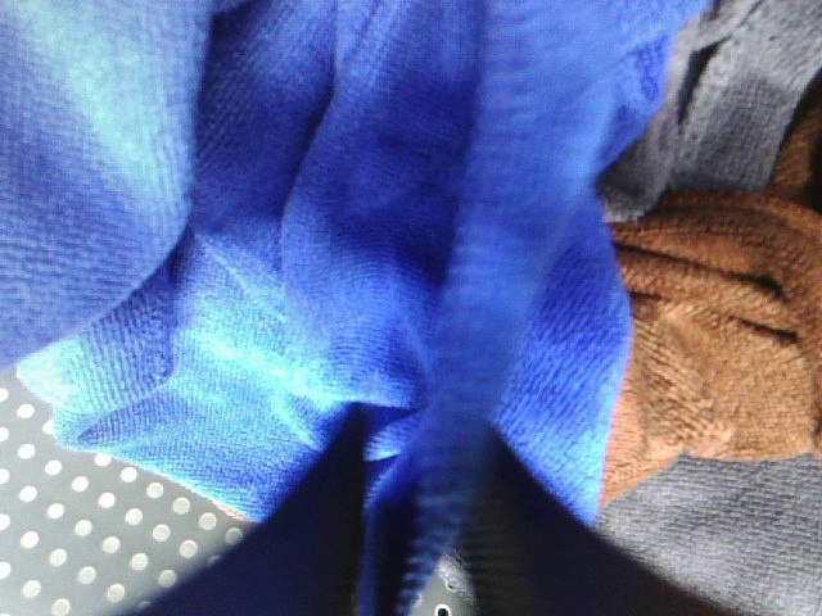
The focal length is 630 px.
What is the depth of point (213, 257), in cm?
13.7
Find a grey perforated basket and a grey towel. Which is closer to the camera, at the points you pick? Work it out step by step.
Grey perforated basket: at (64, 540), depth ≈ 19.2 cm
Grey towel: at (745, 116), depth ≈ 12.5 cm
Comparison: 12.5 < 19.2
Closer to the camera: grey towel
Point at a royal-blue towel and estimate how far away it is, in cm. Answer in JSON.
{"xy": [335, 231], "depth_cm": 12.8}
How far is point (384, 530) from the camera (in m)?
0.09
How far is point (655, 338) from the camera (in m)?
0.14
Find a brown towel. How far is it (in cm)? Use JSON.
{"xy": [719, 334], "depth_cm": 13.6}
